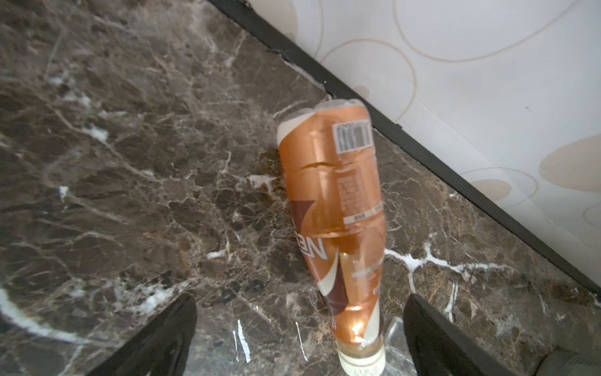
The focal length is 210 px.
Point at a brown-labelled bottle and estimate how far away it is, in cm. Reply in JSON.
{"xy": [335, 208], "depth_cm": 11.1}
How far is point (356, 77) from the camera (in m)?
0.215
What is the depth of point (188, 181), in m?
0.135
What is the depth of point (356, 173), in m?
0.110
